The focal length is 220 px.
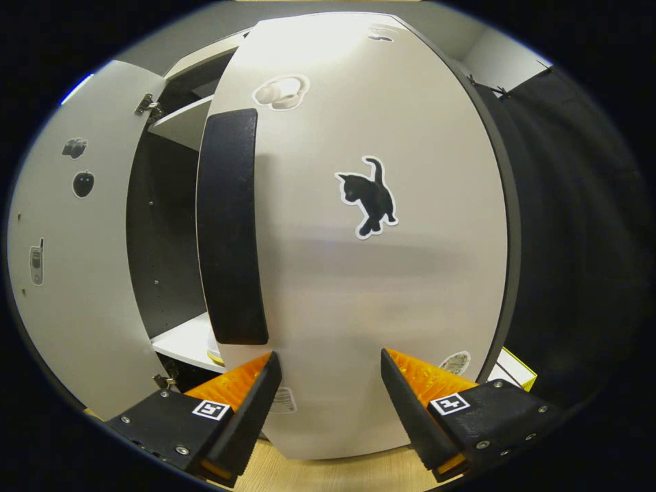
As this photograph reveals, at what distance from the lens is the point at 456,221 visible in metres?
0.135

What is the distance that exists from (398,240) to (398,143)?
0.076m

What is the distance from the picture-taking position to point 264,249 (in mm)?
132

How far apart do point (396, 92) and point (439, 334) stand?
8.67 inches

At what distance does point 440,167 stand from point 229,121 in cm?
14.2

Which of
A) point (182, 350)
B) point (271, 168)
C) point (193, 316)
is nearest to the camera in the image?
point (271, 168)

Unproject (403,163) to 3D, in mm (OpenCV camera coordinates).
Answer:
(51, -63, 130)

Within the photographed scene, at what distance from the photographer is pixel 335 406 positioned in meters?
0.145

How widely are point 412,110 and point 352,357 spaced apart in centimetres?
21.6

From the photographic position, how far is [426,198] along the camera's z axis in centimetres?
13.3

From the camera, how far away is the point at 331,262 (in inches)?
5.29

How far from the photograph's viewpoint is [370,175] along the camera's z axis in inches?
5.13

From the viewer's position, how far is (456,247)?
0.137 meters

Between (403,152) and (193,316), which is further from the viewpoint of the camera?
(193,316)

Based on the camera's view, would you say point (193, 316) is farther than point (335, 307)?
Yes

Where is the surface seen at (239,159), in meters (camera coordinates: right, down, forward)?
(-0.046, -0.051, 0.099)

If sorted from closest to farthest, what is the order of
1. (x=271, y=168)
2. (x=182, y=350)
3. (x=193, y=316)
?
(x=271, y=168), (x=182, y=350), (x=193, y=316)

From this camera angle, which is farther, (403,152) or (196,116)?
(196,116)

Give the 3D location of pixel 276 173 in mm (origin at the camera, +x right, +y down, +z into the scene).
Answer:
(-32, -52, 128)

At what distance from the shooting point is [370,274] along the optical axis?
5.35 inches

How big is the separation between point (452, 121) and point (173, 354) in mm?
466

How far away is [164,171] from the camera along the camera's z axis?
33.4 centimetres

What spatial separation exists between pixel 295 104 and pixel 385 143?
0.237ft
